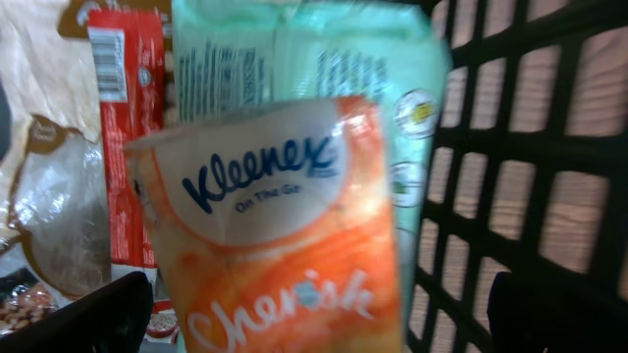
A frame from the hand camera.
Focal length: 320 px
Looking at the wrist camera feed, what's the up/down separation between the packet near 262,189 and the gripper's pointing line, in metres? Up 0.041 metres.
Left/right offset of the packet near 262,189 with respect to the end effector, in metres? Left 0.010 metres.
How much distance separates the camera from the packet near 262,189, in metres? Roughly 0.065 metres.
